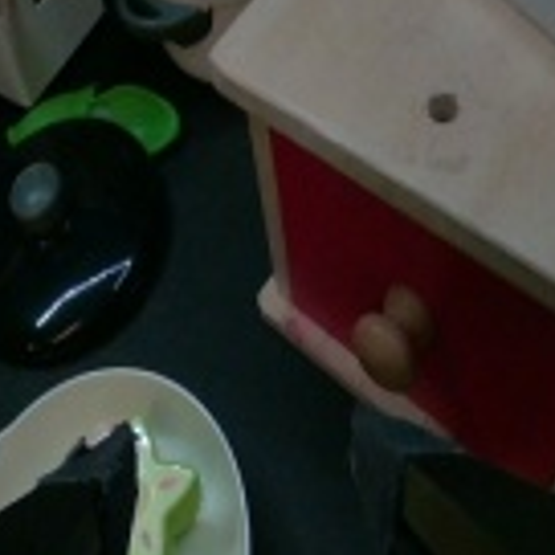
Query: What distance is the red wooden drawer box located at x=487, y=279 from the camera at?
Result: Roughly 18.3 cm from the viewpoint.
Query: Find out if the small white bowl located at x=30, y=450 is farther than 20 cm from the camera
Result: Yes.
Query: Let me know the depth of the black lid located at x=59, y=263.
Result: Looks like 31.2 cm.
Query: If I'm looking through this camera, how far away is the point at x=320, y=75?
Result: Roughly 20.1 cm from the viewpoint.
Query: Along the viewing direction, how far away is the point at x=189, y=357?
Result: I'd estimate 28.7 cm.
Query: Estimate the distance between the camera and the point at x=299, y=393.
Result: Somewhere near 26.9 cm.
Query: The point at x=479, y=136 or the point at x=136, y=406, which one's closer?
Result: It's the point at x=479, y=136.
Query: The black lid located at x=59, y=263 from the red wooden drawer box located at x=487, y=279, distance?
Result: It's about 21.0 cm.
